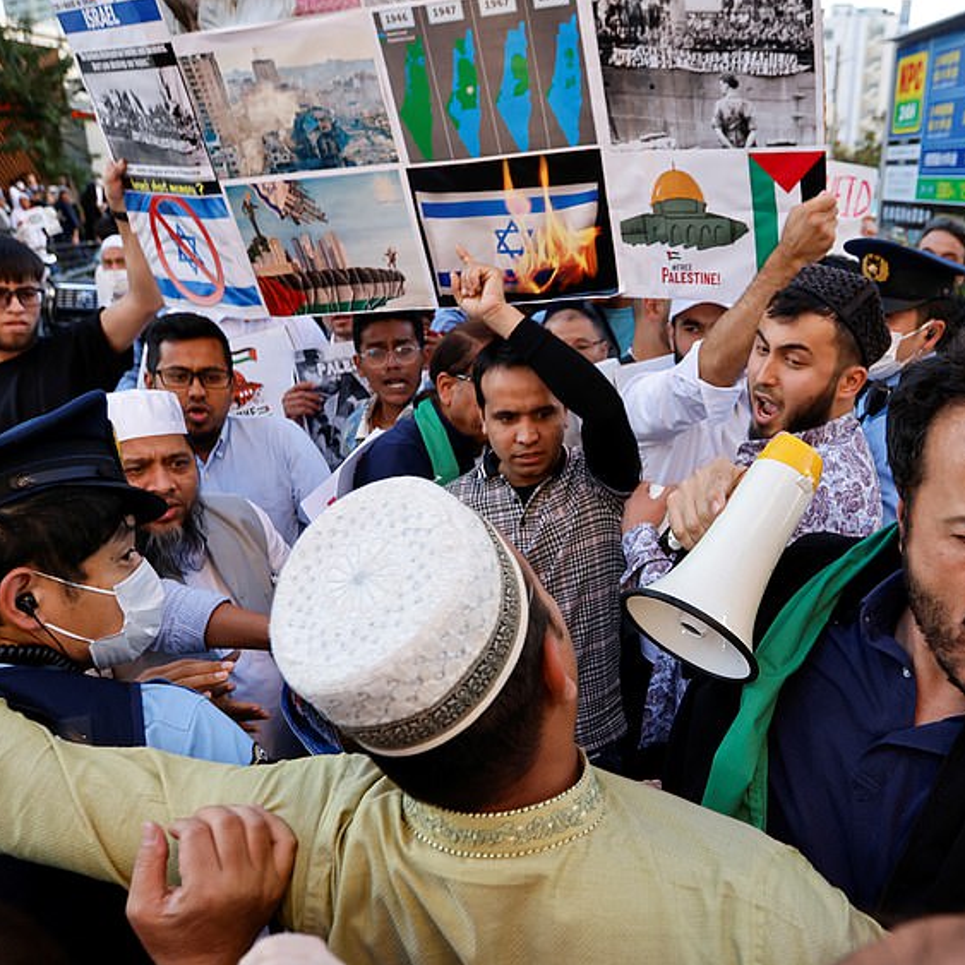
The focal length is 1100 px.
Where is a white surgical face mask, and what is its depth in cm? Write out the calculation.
Pixel: (132, 611)
Opposite edges: (86, 643), (163, 585)
Size in the image = √((163 − 86)² + (643 − 585)²) = 96 px
True size ≈ 9.6 cm
Depth = focal length × true size / size in the image = 1100 × 9.6 / 96 = 110.0 cm
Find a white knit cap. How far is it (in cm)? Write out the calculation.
Pixel: (400, 614)
Opposite edges: (386, 751), (410, 480)
Size in the image = √((410 − 386)² + (751 − 480)²) = 272 px
True size ≈ 16.2 cm
Depth = focal length × true size / size in the image = 1100 × 16.2 / 272 = 65.5 cm
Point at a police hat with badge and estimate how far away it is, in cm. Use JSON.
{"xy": [4, 475], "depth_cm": 100.0}
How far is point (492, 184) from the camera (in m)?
1.467
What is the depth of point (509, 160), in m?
1.442
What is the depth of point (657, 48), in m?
1.314
